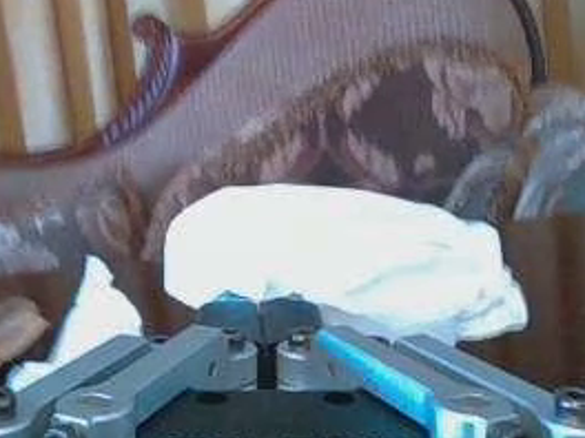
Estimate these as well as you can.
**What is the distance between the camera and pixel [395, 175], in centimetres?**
157.4 centimetres

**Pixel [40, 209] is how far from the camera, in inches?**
65.6 inches

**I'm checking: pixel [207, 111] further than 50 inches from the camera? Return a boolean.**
True

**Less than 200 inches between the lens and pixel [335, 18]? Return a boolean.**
True

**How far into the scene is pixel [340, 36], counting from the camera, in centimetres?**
173.8 centimetres

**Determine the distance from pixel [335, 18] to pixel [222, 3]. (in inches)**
23.1 inches

